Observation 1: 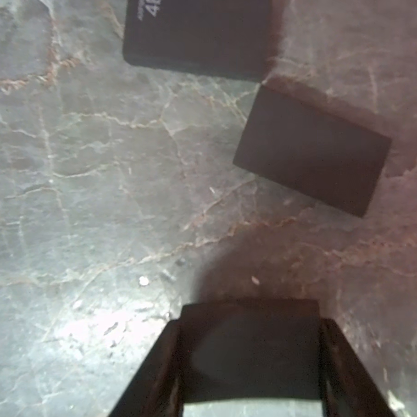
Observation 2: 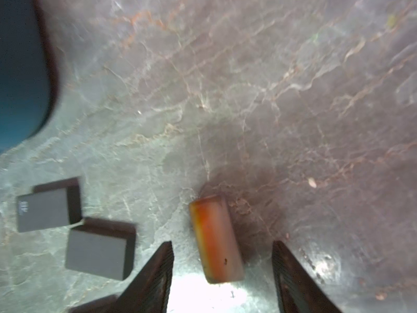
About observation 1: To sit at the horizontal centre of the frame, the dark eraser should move left.
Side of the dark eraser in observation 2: left.
